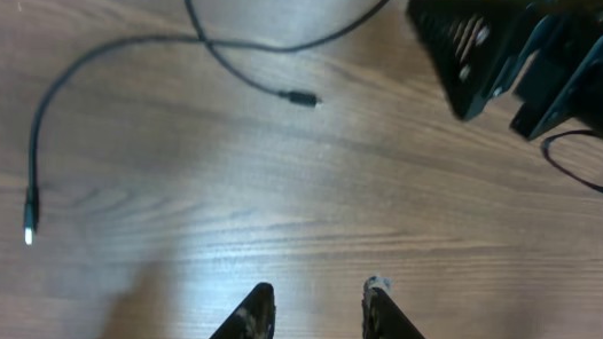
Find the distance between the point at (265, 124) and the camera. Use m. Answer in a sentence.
Looking through the camera, the point at (265, 124) is about 0.358 m away.
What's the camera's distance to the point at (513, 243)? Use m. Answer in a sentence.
The estimated depth of the point at (513, 243) from the camera is 0.459 m.
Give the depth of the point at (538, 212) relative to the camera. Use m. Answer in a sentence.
The point at (538, 212) lies at roughly 0.451 m from the camera.
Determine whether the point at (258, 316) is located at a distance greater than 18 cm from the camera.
No.
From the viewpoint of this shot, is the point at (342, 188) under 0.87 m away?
Yes.
